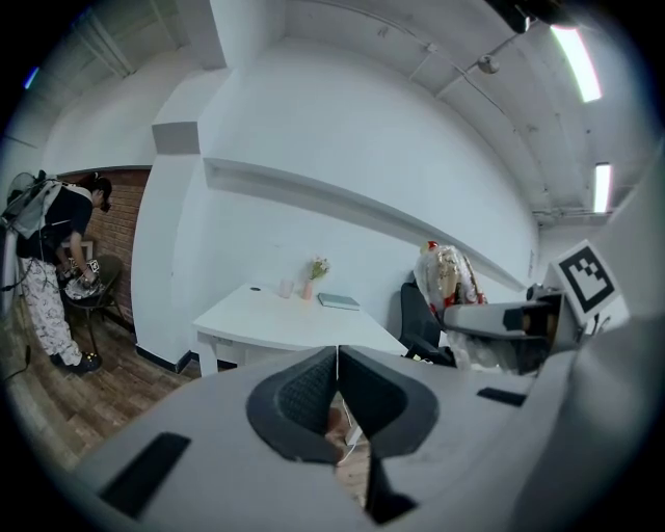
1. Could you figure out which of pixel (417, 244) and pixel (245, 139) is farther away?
Pixel (417, 244) is the more distant one.
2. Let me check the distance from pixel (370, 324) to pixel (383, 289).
My estimate is 19.0 in.
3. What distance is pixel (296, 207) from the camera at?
That's 39.7 in.
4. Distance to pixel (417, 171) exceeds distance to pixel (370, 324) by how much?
Around 8.4 in, I think.
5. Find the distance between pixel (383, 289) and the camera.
The depth is 47.8 in.
